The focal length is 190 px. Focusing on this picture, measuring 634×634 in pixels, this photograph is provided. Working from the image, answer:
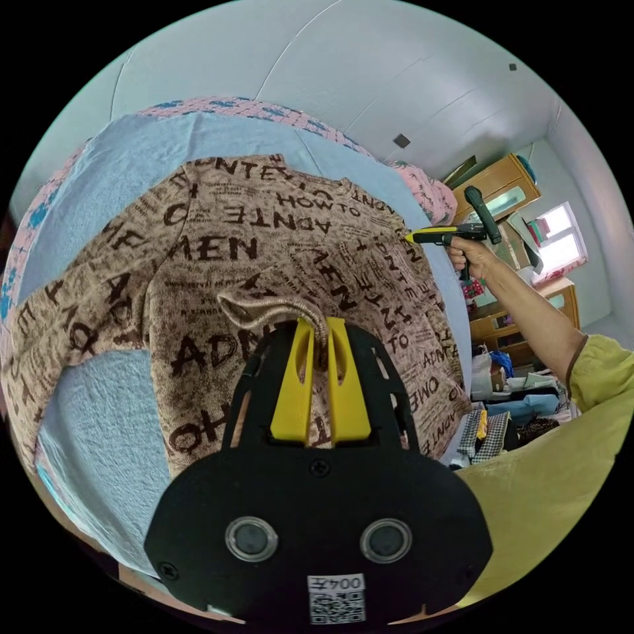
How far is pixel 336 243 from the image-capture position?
1.277 ft

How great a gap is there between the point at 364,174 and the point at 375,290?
1.942 ft

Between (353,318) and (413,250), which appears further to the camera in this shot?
(413,250)

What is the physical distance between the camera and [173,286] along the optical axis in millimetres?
186

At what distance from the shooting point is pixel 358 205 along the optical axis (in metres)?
0.497

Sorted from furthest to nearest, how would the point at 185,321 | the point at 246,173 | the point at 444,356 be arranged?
the point at 444,356 → the point at 246,173 → the point at 185,321

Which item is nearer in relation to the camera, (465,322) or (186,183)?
(186,183)

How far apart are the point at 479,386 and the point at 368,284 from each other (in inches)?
124.06

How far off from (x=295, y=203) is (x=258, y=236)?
0.485 feet

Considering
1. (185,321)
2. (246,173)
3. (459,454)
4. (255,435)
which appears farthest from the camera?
(459,454)

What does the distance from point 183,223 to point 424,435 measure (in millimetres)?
675

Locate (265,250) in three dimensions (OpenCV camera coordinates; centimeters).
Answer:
(-8.7, -12.1, 29.5)

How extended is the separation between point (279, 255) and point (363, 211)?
360mm

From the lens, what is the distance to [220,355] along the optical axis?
0.218 metres

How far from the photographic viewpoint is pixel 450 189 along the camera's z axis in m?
2.353

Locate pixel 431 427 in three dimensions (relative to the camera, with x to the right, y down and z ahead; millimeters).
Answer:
(308, 284, 403)

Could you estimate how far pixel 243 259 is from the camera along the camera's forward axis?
0.267m

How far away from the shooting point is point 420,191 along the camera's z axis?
52.61 inches

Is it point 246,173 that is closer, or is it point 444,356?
point 246,173

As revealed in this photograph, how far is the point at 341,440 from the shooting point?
6.1 centimetres

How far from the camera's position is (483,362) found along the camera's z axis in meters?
2.283

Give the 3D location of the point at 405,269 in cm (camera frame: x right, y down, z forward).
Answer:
(25.9, -15.7, 50.3)

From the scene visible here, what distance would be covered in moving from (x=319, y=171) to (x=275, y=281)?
45.2 cm
